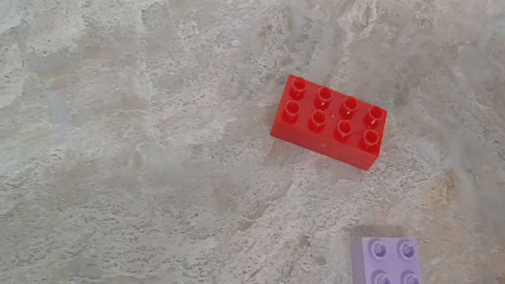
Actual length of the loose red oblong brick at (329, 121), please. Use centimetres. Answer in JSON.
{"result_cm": 6.1}
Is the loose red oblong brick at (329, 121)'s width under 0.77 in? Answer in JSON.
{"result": false}
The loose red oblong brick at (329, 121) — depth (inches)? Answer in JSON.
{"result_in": 11.2}
